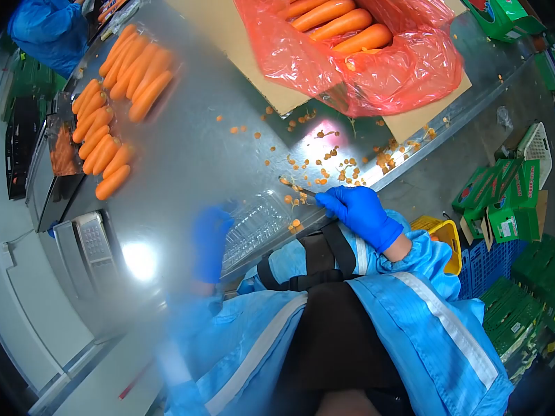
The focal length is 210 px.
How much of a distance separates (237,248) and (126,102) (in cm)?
57.4

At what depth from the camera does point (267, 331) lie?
19.7 centimetres

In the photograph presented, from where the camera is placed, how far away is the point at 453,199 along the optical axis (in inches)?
42.71

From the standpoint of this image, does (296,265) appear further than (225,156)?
No

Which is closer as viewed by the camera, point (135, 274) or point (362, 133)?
point (362, 133)

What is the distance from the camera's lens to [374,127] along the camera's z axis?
419 millimetres

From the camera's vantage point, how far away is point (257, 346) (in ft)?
0.59

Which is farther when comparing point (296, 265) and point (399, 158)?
point (399, 158)

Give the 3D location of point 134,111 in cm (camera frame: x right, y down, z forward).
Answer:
(-38.7, -25.6, 43.4)

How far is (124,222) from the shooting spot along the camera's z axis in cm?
56.4

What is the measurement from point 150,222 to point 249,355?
0.51 metres

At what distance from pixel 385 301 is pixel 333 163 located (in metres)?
0.33

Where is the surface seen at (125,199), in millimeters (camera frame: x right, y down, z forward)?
(-474, -24, 543)

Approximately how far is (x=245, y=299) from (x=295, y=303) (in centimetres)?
7.3

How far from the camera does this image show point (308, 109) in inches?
16.95

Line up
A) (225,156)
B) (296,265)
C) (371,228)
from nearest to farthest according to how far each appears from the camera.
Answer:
(371,228)
(296,265)
(225,156)

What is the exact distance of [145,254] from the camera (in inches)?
22.38

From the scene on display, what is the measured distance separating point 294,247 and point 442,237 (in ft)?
3.80

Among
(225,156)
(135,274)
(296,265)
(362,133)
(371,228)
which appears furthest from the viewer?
(135,274)

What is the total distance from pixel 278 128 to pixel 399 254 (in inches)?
13.86

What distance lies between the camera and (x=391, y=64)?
222mm

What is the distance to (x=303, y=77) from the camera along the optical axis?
24.5 centimetres

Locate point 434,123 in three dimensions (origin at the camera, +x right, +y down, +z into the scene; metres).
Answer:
(0.393, -0.210, 0.397)
